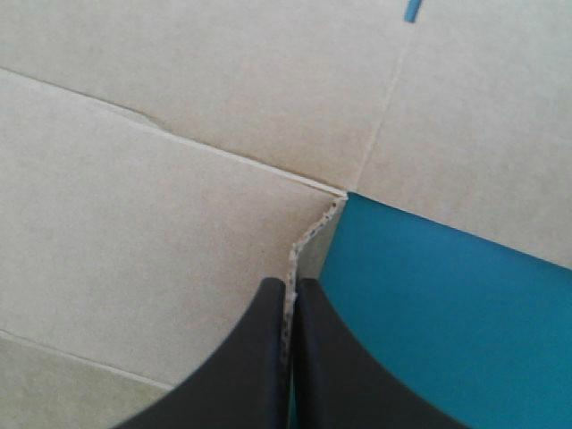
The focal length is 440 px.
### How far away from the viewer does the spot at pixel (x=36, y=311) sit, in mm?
194 mm.

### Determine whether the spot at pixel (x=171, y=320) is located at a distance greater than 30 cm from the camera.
No.

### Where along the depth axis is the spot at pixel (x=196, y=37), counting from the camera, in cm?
15.3 cm.

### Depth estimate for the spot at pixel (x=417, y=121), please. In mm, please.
154 mm.

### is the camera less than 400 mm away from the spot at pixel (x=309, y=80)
Yes.

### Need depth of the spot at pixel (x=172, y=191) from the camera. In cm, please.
17.2 cm.

